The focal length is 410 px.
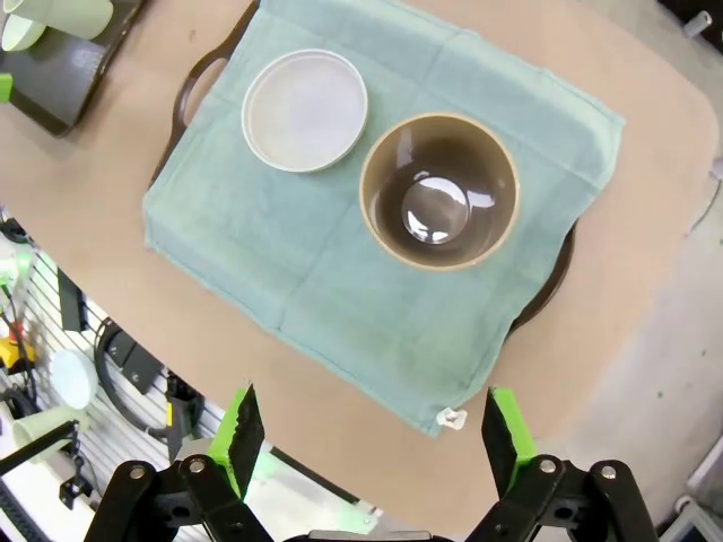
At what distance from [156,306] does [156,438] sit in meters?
0.331

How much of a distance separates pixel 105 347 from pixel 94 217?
0.280 meters

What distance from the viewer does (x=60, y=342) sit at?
25.43 inches

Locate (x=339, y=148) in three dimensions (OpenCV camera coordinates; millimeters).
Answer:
(-26, -121, 362)

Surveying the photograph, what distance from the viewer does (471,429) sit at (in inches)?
15.46

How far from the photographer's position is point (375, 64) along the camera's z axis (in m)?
0.358

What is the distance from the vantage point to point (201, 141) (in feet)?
1.284

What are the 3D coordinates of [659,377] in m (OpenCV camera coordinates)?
(1.041, 0.346, 1.175)

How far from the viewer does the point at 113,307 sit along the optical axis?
447 millimetres

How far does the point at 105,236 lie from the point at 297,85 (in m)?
0.304

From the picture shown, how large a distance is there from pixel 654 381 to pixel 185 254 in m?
1.492

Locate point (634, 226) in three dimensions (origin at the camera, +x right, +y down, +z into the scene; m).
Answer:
(0.263, -0.054, 0.343)

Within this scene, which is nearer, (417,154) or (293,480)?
(417,154)

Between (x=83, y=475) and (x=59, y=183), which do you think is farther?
(x=83, y=475)

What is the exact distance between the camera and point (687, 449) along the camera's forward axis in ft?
3.836

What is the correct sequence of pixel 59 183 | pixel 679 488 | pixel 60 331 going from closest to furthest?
1. pixel 59 183
2. pixel 60 331
3. pixel 679 488

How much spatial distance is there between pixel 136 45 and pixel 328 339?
0.443 metres

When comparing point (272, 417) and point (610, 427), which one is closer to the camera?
point (272, 417)

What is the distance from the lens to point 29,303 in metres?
0.653

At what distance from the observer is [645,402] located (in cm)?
119.1

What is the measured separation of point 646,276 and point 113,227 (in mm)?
602

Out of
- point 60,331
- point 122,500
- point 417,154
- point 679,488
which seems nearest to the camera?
point 122,500

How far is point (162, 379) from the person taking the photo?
1.981 feet
